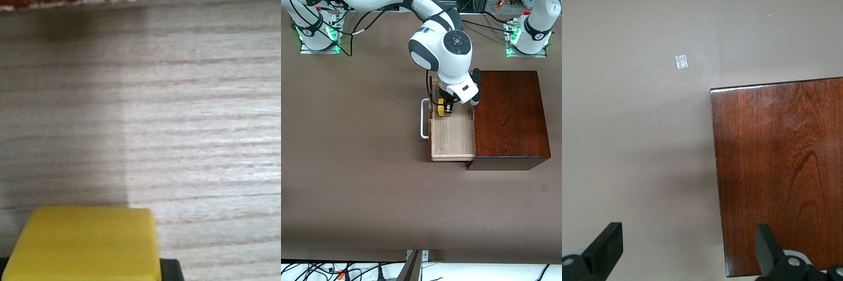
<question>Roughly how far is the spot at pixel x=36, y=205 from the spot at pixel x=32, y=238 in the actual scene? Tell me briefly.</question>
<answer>It comes to 5.5 cm.</answer>
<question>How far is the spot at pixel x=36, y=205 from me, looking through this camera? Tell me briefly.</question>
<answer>Its depth is about 20.5 cm.</answer>
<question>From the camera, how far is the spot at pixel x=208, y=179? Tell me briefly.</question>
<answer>Close to 20.7 cm.</answer>
